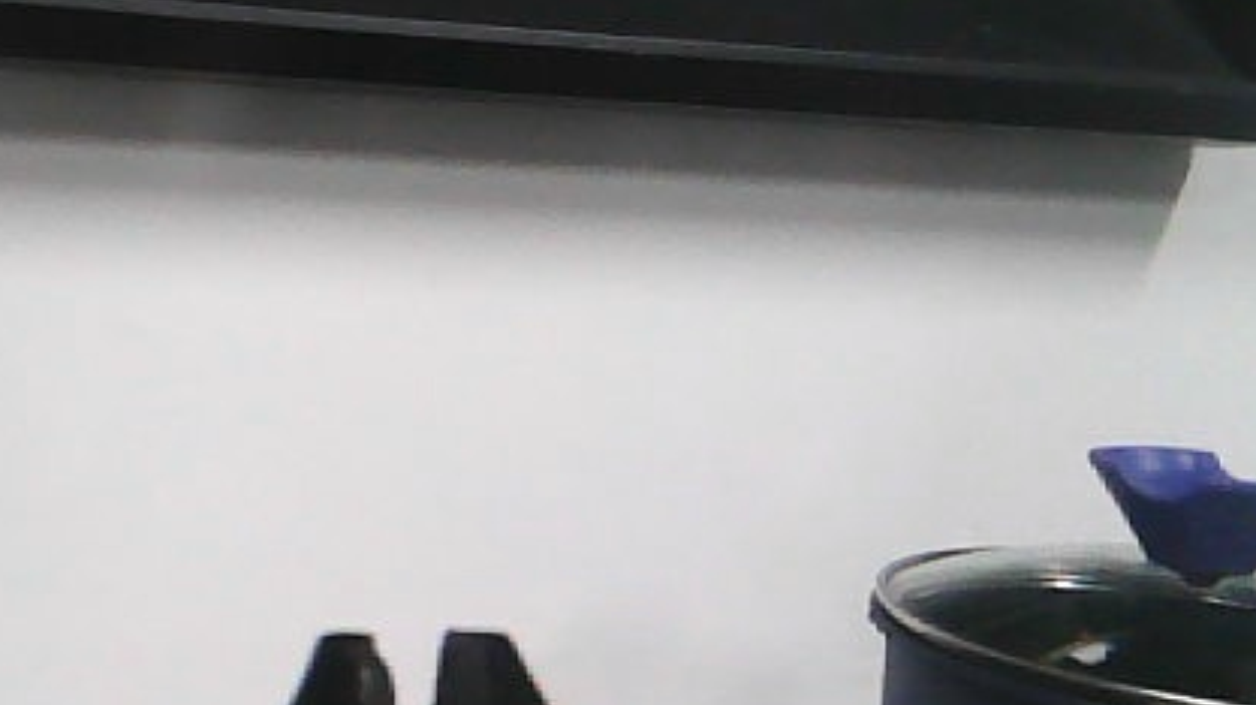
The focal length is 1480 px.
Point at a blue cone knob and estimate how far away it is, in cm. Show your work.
Pixel: (1212, 525)
Endpoints: (1194, 583), (1214, 455)
Size in the image = √((1214 - 1194)² + (583 - 455)²) = 130 px
Actual size ≈ 3.6 cm
Distance = focal length × actual size / size in the image = 1480 × 3.6 / 130 = 41.0 cm
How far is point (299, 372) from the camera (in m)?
0.624
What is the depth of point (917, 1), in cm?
62.2
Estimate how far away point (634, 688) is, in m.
0.673
